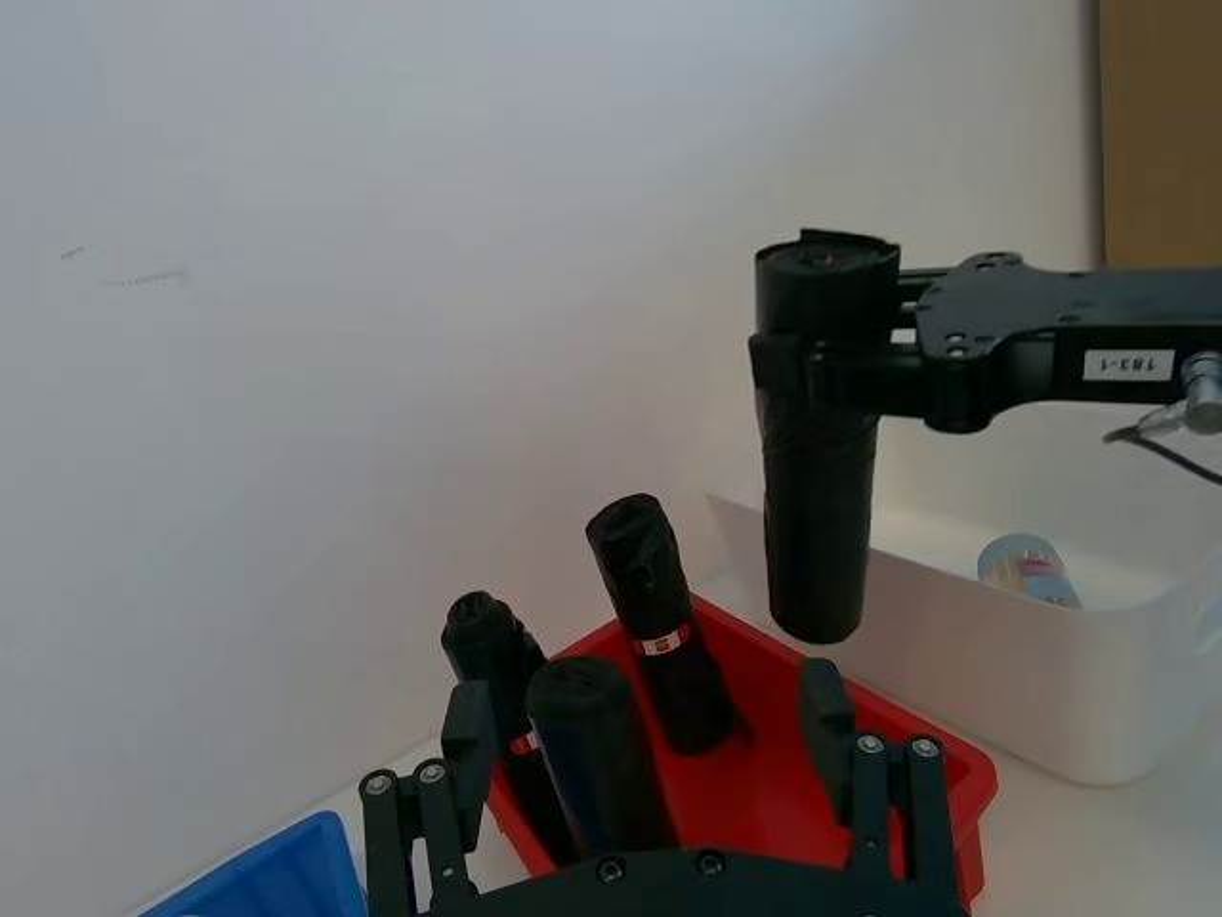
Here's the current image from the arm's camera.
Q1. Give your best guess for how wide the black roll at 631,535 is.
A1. That'd be about 3.7 cm.

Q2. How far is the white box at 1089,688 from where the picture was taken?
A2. 33.3 cm, roughly.

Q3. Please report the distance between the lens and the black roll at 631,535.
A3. Looks like 39.2 cm.

